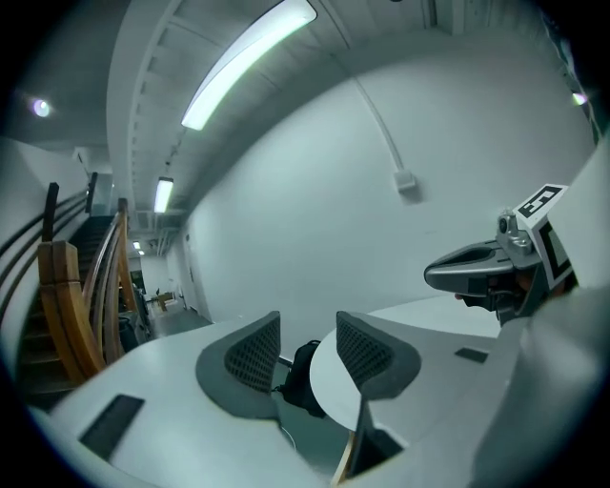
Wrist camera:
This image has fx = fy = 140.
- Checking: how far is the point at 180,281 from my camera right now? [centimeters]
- 353 centimeters, roughly.
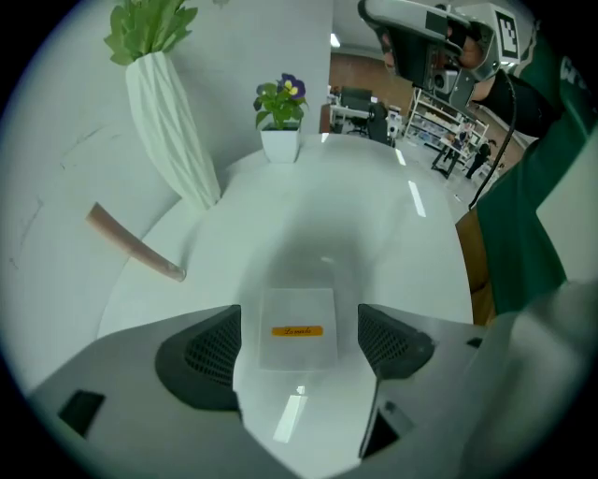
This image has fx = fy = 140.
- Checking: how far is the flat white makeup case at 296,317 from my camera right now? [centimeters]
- 12 centimeters, roughly.
